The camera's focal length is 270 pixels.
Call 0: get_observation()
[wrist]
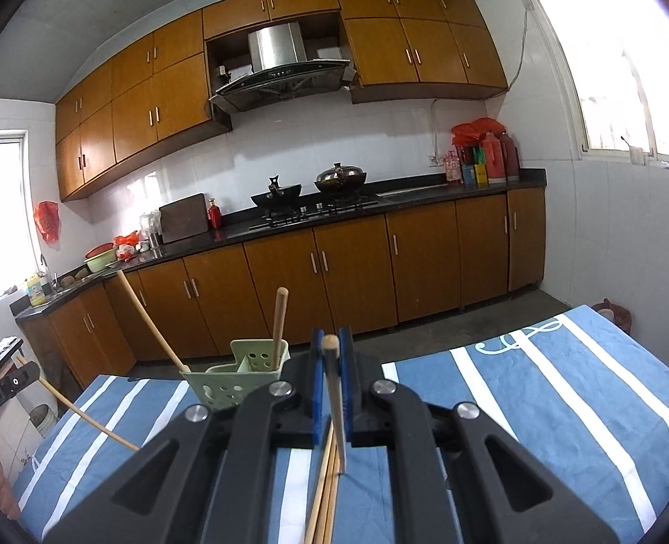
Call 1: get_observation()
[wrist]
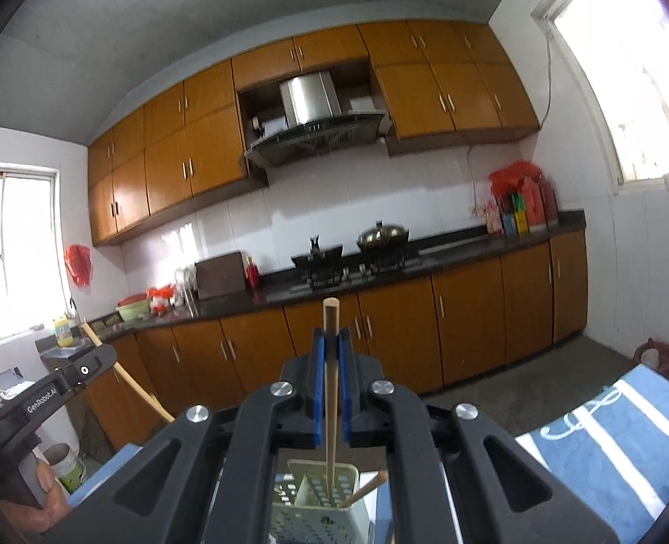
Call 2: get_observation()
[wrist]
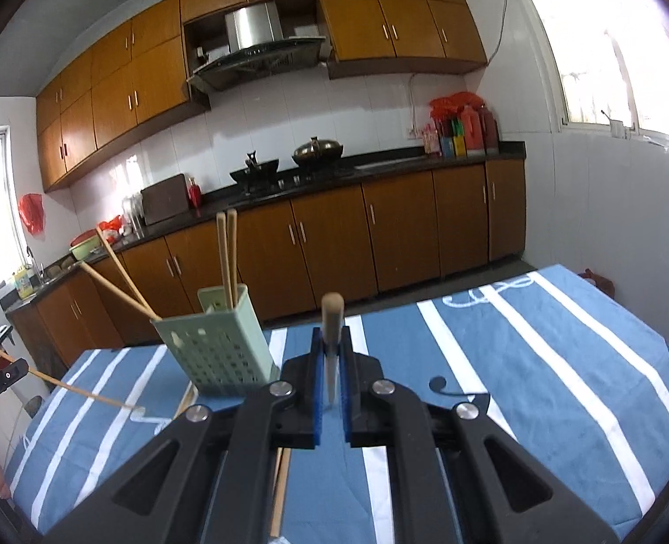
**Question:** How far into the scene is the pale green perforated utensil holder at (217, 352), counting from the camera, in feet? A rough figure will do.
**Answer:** Roughly 1 foot.

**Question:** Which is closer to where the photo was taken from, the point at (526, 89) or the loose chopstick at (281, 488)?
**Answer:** The loose chopstick at (281, 488).

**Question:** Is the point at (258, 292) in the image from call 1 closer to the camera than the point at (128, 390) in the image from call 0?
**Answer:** No.

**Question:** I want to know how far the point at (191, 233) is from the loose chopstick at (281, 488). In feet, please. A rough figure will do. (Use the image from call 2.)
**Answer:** Roughly 5 feet.

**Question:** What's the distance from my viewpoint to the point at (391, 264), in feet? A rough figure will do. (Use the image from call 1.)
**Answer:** Roughly 5 feet.

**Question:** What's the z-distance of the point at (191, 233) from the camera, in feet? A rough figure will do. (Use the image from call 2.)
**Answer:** Roughly 4 feet.

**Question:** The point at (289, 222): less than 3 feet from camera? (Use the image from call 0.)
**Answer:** No.

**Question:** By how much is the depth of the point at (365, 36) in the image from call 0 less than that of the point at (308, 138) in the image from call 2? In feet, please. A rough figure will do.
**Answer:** 2 feet.

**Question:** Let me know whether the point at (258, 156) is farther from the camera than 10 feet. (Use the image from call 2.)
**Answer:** No.

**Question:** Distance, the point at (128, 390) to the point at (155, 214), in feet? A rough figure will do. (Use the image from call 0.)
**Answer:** Roughly 6 feet.

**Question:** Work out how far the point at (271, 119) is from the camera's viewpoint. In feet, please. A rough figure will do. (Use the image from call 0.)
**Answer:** Roughly 5 feet.

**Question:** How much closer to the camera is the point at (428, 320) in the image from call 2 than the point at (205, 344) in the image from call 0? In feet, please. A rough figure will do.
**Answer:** 4 feet.

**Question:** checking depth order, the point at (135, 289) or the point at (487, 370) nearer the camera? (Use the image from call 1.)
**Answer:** The point at (487, 370).

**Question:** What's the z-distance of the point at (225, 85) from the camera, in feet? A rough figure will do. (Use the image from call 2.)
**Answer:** Roughly 5 feet.

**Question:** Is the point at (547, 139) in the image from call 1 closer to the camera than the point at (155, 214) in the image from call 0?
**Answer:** Yes.

